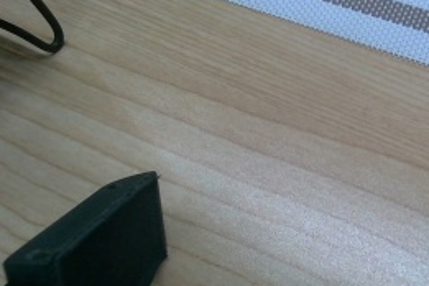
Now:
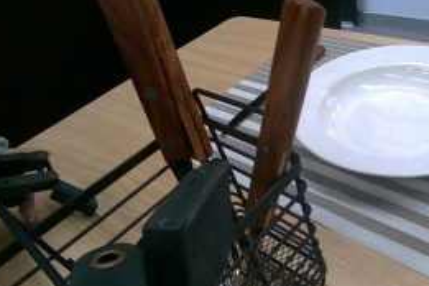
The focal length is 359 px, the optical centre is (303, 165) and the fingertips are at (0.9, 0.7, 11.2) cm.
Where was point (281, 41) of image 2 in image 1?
out of view
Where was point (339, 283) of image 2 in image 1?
[94, 38]
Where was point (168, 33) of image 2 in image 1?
out of view
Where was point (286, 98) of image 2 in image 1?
out of view
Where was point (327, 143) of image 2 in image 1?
out of view
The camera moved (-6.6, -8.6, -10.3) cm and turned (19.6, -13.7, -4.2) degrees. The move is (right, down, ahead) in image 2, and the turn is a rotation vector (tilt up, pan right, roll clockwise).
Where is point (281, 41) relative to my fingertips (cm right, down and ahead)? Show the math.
In image 1: out of view, so can't triangulate
Depth ≈ 13.1 cm
Right of the camera = (x − centre x) × depth / focal length = (281 − 303) × 13.1 / 359 = -0.8 cm
Down from the camera = (y − centre y) × depth / focal length = (41 − 165) × 13.1 / 359 = -4.5 cm
From the fingertips = (right, down, depth) − fingertips = (-0.8, -4.5, 13.1) − (0.9, 0.7, 11.2) = (-1.7, -5.2, 1.9) cm
Between the fingers? no
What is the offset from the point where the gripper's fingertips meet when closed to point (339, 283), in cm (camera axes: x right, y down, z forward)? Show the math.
In image 1: (94, 38)
Lens distortion: small
With the camera's turn undone = (94, 38) rotated by (-19.6, 13.7, 4.2) degrees = (209, 162)
Disparity in x = 209 − 339 = -130 px
Pixels from centre = 209 − 303 = -94 px
Depth = (focal length × move right − pixels from centre × move ahead) / disparity = (359 × (-6.6) − (-94) × (-10.3)) / (-130) = (-2369.4 − 968.2) / (-130) = -3337.6 / (-130) = 25.7 cm
Right of the camera = (x − centre x) × depth / focal length = (339 − 303) × 25.7 / 359 = 2.6 cm
Down from the camera = (y − centre y) × depth / focal length = (283 − 165) × 25.7 / 359 = 8.4 cm
From the fingertips = (right, down, depth) − fingertips = (2.6, 8.4, 25.7) − (0.9, 0.7, 11.2) = (1.7, 7.7, 14.5) cm
Between the fingers? no
